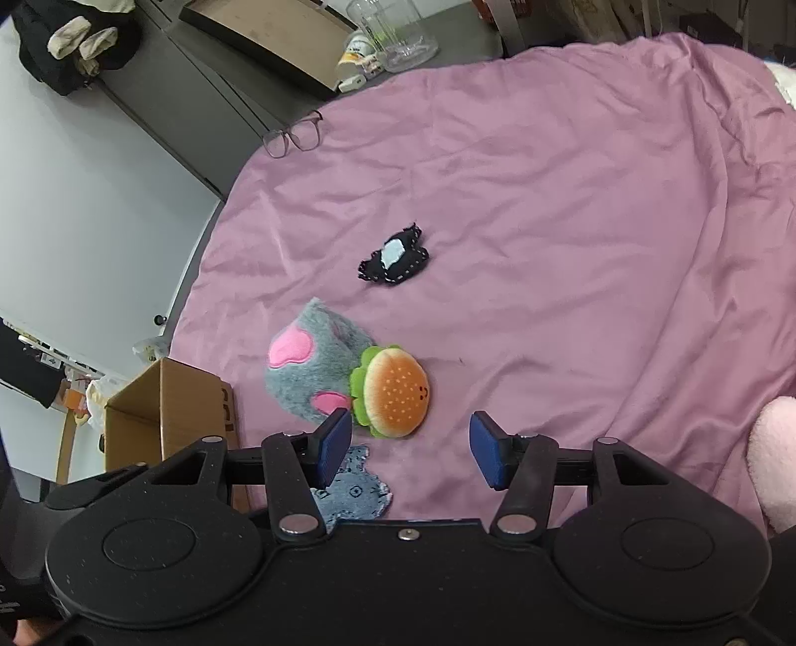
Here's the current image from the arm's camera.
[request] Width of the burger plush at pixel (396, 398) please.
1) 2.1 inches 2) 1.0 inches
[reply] 1
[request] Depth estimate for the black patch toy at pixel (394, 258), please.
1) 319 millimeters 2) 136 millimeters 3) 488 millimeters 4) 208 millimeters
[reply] 1
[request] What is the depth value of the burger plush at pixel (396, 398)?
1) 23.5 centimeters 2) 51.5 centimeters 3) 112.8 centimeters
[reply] 1
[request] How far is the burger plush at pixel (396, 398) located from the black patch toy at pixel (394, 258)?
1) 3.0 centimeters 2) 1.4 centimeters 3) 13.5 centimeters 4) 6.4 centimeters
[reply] 3
